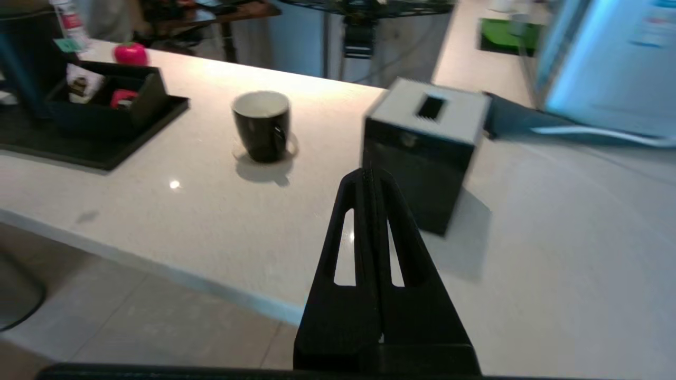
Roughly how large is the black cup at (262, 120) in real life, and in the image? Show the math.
Real size ≈ 11.4 cm
Opposite edges: (258, 91), (270, 162)
Size in pixels = √((270 − 258)² + (162 − 91)²) = 72 px
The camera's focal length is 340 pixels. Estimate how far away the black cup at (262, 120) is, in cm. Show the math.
Depth = focal length × real size ÷ size in pixels = 340 × 11.4 ÷ 72 = 53.8 cm
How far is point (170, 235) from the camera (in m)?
0.447
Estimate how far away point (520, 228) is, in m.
0.461
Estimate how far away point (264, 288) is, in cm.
38.8
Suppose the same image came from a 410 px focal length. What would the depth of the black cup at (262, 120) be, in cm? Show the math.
Depth = focal length × real size ÷ size in pixels = 410 × 11.4 ÷ 72 = 64.9 cm
